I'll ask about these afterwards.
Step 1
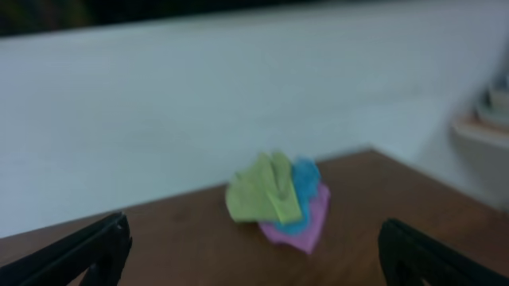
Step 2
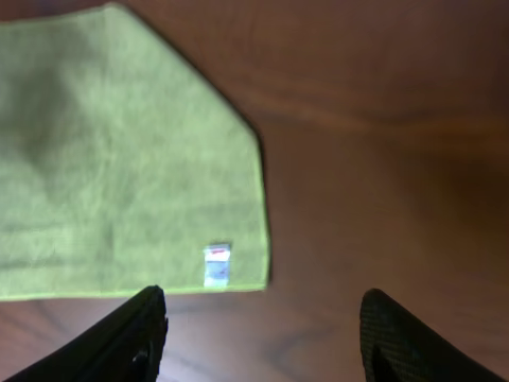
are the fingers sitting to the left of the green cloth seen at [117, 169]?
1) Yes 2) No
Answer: 2)
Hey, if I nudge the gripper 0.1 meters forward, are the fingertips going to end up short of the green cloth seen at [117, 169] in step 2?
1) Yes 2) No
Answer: 1)
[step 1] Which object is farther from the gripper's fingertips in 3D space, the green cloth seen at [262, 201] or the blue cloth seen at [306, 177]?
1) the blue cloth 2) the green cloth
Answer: 1)
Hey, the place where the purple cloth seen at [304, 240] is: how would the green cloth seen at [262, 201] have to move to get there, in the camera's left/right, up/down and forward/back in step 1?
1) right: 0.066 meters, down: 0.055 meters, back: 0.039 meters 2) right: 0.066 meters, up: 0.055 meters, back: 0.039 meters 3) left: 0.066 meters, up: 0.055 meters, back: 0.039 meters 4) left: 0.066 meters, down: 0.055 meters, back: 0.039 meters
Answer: 1)
